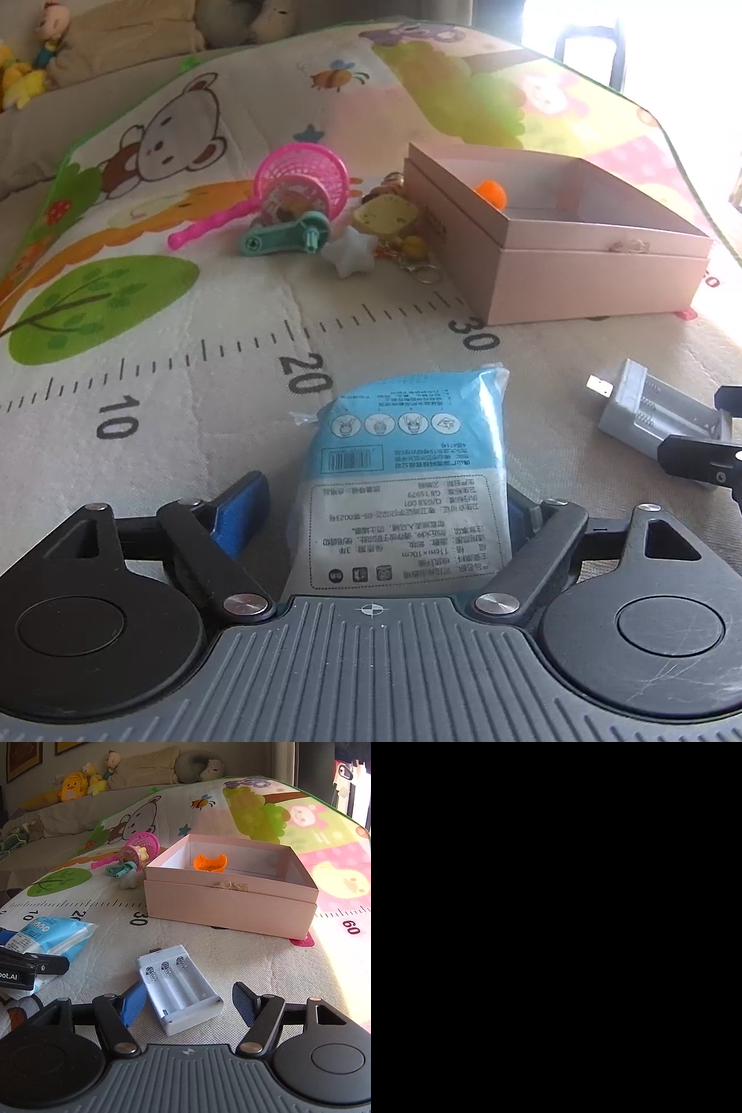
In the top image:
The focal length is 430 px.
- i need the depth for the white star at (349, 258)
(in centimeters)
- about 27.5 centimeters
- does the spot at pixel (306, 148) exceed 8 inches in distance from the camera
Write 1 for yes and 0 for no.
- 1
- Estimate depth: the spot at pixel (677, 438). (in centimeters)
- about 15.2 centimeters
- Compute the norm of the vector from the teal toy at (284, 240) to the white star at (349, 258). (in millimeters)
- about 63 millimeters
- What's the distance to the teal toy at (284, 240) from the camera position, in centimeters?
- about 30.4 centimeters
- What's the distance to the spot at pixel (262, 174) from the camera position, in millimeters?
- about 328 millimeters
